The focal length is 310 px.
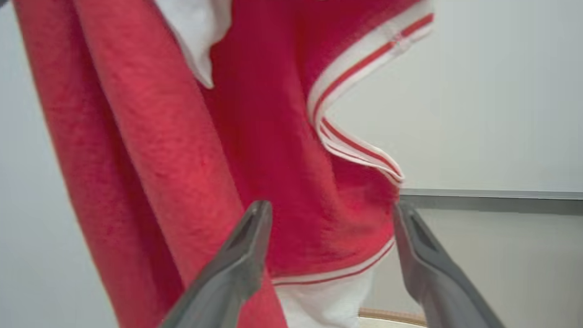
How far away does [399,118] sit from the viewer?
0.65 m

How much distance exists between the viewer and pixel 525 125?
0.55m

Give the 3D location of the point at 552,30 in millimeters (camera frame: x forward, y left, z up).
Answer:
(458, -423, 219)

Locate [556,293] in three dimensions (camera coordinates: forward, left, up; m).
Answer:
(0.476, -0.469, -0.229)

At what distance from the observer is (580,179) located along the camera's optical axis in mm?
543

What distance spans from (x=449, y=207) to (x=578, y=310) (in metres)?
0.34

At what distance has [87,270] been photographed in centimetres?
56.7

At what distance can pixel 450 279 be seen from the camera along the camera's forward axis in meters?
0.07

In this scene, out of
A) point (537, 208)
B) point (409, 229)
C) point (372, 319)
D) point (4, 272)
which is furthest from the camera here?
point (537, 208)

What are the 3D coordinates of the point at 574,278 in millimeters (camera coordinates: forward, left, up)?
(485, -513, -207)

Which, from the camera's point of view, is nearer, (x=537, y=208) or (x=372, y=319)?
(x=372, y=319)

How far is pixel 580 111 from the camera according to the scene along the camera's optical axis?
492mm

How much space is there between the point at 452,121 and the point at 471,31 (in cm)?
17.2

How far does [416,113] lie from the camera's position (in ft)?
2.07

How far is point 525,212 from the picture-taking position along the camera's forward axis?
0.65 meters

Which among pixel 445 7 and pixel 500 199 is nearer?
pixel 445 7

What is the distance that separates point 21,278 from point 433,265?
643 mm

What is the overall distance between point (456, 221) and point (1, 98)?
0.85 meters

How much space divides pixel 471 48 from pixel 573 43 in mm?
153

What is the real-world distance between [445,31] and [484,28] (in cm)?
6.4

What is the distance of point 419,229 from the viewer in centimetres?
8.7

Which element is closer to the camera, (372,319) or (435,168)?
(372,319)

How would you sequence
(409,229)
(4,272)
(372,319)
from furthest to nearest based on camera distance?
1. (4,272)
2. (372,319)
3. (409,229)
